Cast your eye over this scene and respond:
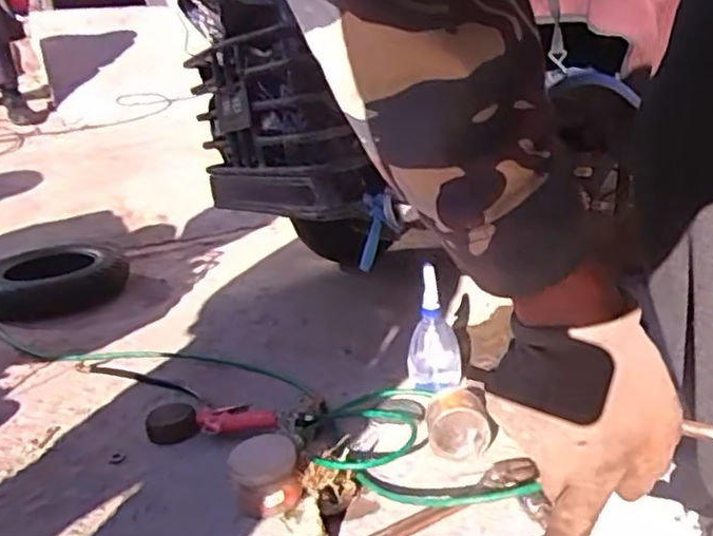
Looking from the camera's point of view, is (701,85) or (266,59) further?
(266,59)

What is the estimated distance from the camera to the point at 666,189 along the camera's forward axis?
0.47 meters

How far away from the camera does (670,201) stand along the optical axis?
468mm

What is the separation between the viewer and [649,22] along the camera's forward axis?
1.19m

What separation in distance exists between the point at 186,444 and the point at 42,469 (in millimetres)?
202

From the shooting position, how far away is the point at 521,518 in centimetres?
80.5

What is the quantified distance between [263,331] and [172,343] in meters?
0.18

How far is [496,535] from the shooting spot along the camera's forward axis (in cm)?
80.2

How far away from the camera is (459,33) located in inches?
12.79

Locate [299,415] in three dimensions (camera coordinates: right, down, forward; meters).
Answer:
(-0.083, 0.213, 1.011)

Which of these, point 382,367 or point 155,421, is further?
point 382,367

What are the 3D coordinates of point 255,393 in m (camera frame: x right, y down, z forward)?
(-0.164, 0.203, 1.137)

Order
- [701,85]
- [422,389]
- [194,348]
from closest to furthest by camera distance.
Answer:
[701,85] < [422,389] < [194,348]

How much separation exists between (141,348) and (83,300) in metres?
0.33

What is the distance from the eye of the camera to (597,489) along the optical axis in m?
0.40

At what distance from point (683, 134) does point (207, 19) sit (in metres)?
0.92

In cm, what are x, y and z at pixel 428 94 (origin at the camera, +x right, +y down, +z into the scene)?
(3.5, -8.5, 34.0)

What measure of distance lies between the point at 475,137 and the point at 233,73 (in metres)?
0.87

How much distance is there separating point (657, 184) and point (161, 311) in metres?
1.25

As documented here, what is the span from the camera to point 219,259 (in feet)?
6.06

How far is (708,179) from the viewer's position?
1.517ft

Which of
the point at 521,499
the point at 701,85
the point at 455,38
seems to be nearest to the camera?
the point at 455,38

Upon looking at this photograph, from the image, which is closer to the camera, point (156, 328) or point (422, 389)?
point (422, 389)
